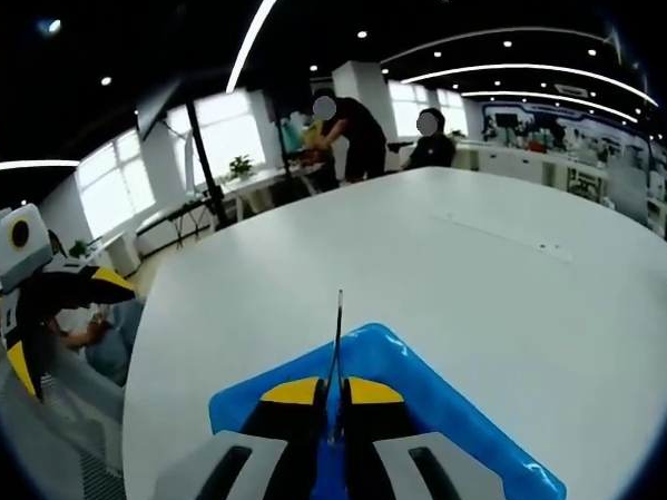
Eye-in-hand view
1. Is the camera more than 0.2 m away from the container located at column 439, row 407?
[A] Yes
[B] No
[B]
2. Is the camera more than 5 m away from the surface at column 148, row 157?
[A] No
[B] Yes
[A]
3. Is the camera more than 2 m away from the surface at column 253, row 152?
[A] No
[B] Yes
[B]
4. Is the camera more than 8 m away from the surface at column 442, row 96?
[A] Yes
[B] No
[B]
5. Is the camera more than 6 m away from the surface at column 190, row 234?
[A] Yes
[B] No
[B]
